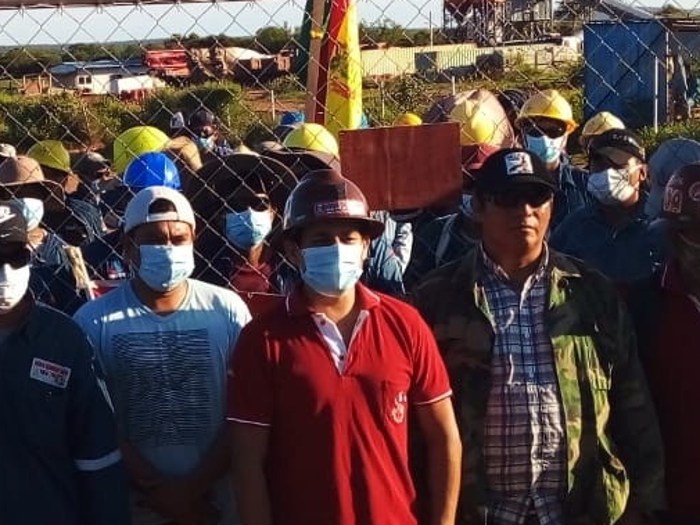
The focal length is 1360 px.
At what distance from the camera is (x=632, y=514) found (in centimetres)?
410

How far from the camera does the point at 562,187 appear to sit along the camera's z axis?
6.28 m

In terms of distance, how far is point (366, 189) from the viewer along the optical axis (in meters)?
4.92

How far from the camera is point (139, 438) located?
4018 millimetres

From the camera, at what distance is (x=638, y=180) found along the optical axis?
5.51 meters

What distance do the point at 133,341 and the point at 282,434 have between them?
649mm

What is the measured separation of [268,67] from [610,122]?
80.6 inches

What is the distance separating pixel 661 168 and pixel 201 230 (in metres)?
1.84

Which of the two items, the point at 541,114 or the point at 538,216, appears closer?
the point at 538,216

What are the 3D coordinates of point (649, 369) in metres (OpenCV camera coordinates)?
(0.90, 0.32, 4.25)

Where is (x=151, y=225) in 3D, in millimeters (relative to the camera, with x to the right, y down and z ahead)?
(-592, -112, 4024)

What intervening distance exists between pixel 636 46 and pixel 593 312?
107 inches

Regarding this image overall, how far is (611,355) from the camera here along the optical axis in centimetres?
408

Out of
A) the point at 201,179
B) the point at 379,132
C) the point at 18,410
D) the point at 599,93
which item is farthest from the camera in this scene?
the point at 599,93

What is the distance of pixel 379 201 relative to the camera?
4.93 m

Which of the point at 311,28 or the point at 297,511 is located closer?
the point at 297,511

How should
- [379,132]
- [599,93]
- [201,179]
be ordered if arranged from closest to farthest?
[379,132] → [201,179] → [599,93]

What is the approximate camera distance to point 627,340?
4.11 metres

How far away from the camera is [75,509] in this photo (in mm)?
3705

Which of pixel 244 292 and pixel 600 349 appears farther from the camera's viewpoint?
pixel 244 292

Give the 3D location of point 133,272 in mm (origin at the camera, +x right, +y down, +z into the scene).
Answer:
(-679, 31, 4230)

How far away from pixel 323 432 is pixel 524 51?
506 cm

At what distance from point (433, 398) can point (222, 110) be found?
45.3ft
